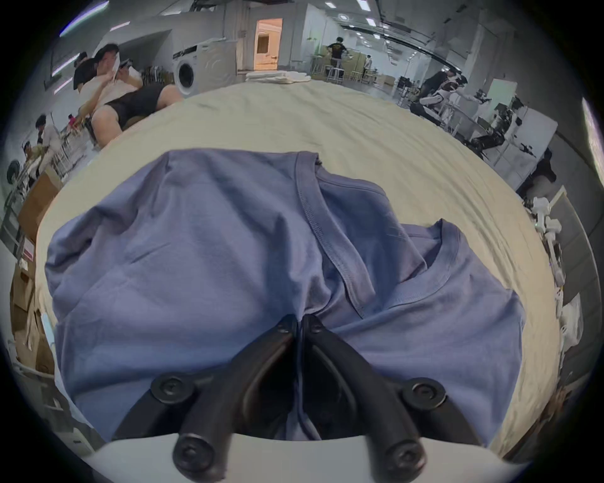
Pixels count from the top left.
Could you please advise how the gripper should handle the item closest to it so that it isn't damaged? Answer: Grip a fold gently, without tugging
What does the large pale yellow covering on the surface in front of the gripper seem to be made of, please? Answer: Fabric
Tell me the distance from the camera to the shirt located at (203, 262). Report lengths in cm. Answer: approx. 13.1 cm
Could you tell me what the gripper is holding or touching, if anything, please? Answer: A blue-purple garment
